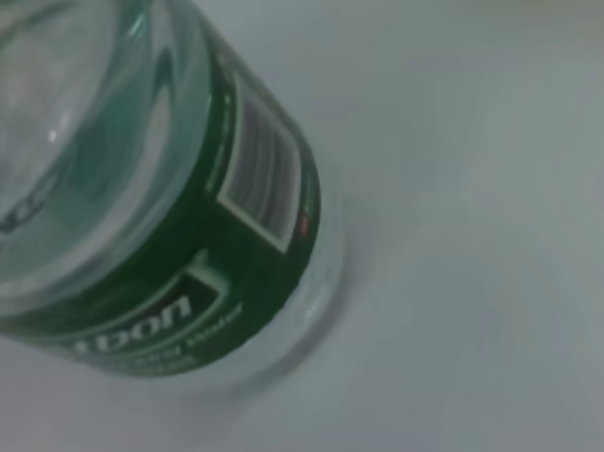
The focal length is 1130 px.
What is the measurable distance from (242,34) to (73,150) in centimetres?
12.1

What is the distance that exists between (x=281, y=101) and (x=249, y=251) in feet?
0.248

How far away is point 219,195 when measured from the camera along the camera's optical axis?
160 millimetres

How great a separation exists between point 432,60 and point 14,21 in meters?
0.123

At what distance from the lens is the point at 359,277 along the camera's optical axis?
22.7 cm

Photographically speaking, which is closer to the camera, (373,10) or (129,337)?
(129,337)

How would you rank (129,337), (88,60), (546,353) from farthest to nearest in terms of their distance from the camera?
(546,353)
(129,337)
(88,60)

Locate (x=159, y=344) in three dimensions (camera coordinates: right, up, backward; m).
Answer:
(-0.022, -0.018, -0.179)

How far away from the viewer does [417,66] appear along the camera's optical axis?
0.237 metres

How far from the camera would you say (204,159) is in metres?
0.153

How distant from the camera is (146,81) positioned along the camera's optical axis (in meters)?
0.140

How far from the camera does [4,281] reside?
145 millimetres

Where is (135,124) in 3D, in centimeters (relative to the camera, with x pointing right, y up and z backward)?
(-2.0, 1.2, -14.0)

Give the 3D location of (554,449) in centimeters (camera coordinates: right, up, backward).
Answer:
(4.6, -4.1, -20.6)

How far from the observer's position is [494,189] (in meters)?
0.224

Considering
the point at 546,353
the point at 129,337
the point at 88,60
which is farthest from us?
the point at 546,353

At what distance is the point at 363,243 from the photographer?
0.750ft

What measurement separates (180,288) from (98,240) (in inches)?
0.89

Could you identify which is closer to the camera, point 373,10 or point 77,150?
point 77,150

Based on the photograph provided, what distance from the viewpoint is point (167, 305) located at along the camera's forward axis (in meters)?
0.167

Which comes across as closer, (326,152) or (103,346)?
(103,346)

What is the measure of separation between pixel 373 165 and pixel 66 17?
110 millimetres

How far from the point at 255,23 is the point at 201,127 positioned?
10.6cm
